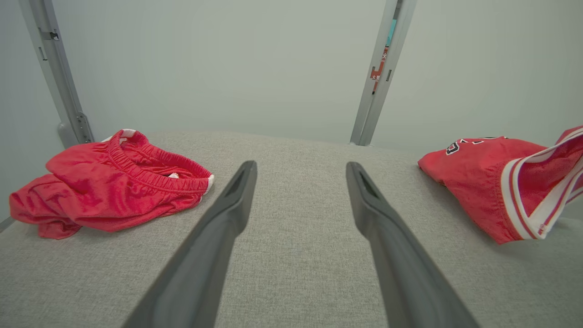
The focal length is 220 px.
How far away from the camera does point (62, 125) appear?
0.663 meters

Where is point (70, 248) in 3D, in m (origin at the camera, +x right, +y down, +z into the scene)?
(-0.216, 0.092, 0.209)

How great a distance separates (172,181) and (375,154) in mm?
361

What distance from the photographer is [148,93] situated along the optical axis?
2.395 feet

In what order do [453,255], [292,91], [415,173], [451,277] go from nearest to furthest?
1. [451,277]
2. [453,255]
3. [415,173]
4. [292,91]

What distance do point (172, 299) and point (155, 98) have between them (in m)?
0.837

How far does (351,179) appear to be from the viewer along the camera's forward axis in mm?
99

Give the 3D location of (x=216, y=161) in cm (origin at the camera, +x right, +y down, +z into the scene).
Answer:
(-11.9, 0.7, 36.0)

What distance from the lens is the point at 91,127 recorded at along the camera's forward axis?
794mm

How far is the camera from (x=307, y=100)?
2.397 ft

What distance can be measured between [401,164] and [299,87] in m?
0.417

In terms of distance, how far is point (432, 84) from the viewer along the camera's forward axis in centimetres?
69.3

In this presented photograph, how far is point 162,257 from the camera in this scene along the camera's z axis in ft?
0.694

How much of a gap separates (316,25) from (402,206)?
549 millimetres

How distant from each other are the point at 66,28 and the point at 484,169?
1067 mm

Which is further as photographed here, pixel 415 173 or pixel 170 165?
pixel 415 173

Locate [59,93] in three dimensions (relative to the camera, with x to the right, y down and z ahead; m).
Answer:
(-0.736, -0.201, 0.679)

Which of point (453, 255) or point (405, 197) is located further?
point (405, 197)

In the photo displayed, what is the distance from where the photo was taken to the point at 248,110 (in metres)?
0.751

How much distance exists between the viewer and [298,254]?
0.749 ft

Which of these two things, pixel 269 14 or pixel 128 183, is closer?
pixel 128 183

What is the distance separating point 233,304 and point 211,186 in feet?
0.458

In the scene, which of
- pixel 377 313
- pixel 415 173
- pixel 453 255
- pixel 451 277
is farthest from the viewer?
pixel 415 173
